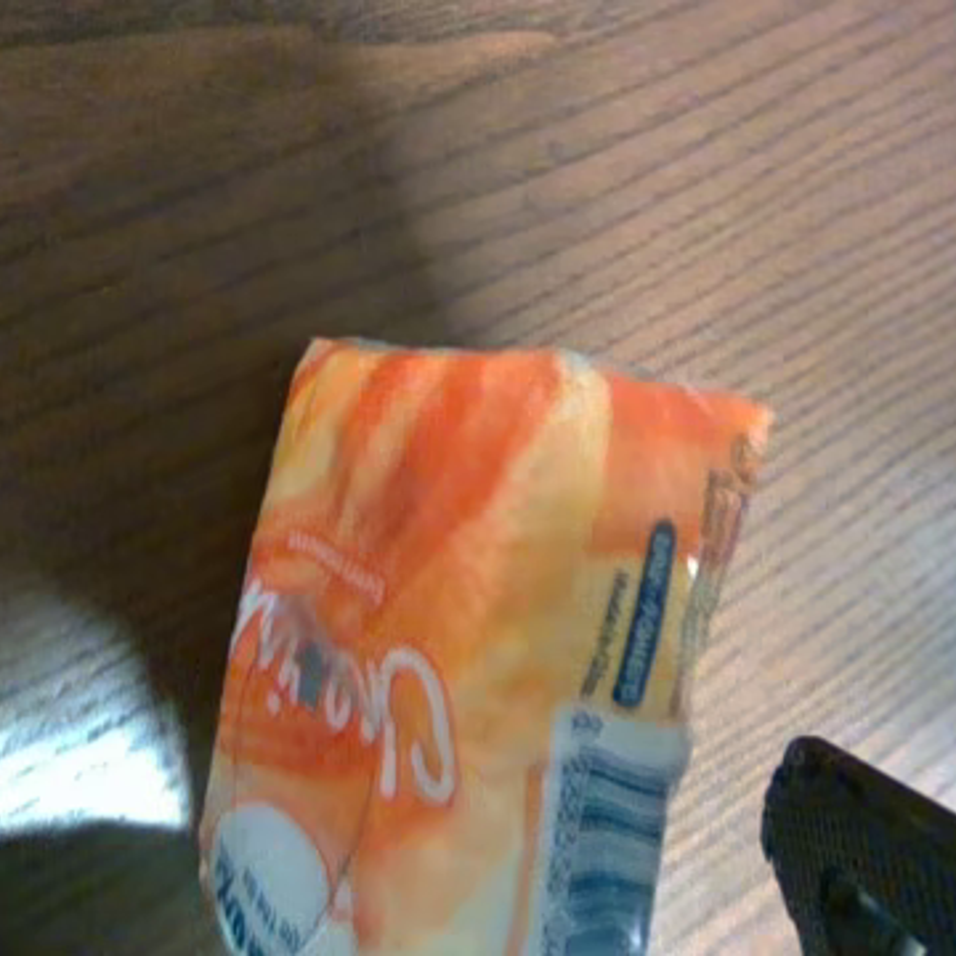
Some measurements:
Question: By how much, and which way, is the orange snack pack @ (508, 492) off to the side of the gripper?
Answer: 11 mm to the right to line up with the orange snack pack.

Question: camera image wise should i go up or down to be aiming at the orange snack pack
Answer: Up from the camera's view.

